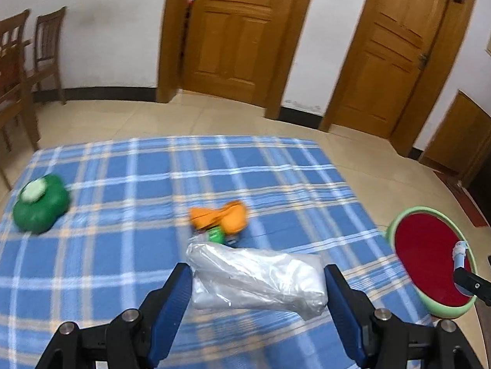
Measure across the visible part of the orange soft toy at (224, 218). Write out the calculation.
Physical size ~ 5.8 cm
Edges: (192, 224), (246, 215)
Size in pixels = sqrt((246 - 192)**2 + (224 - 215)**2) = 55 px
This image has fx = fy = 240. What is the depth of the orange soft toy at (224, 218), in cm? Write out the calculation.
Distance from the camera = focal length * physical size / size in pixels = 240 * 5.8 / 55 = 25.3 cm
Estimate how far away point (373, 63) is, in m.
1.61
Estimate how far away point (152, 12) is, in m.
1.15
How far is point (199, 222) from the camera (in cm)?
24.0
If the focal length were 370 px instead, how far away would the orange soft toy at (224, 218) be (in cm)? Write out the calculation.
Distance from the camera = focal length * physical size / size in pixels = 370 * 5.8 / 55 = 39.0 cm
